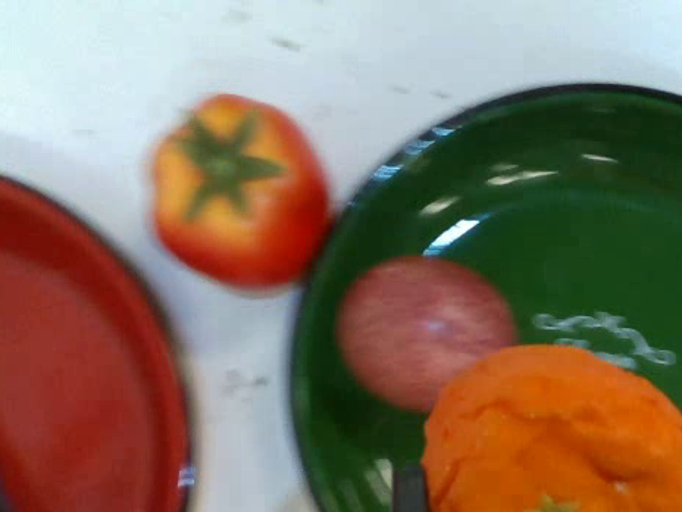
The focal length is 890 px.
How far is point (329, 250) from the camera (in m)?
0.35
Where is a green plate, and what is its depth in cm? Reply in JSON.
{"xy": [648, 234], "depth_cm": 36.1}
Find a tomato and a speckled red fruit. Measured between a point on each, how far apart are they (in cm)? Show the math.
Tomato: pixel (240, 184), depth ≈ 32.8 cm
Speckled red fruit: pixel (419, 317), depth ≈ 31.5 cm
Gap across the image ≈ 8.2 cm
Depth gap = 32.8 - 31.5 = 1.3 cm
Straight-line distance = √(gap across the image² + depth gap²) = √(8.2² + 1.3²) = 8.3 cm
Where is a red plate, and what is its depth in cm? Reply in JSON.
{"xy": [50, 342], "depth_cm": 39.4}
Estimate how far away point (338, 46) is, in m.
0.39
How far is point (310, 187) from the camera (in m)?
0.34
